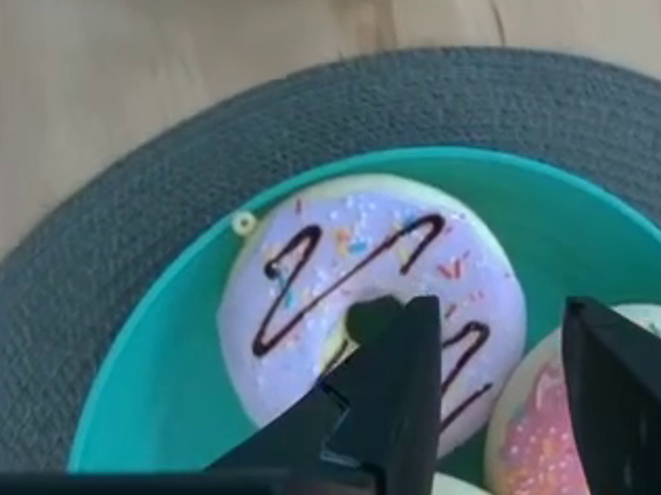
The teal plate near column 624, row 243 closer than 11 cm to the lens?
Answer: no
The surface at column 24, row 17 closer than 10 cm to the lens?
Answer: no
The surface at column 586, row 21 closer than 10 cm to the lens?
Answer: no
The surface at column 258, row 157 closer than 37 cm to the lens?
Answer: yes
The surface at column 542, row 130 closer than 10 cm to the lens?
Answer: no
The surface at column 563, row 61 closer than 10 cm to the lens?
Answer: no
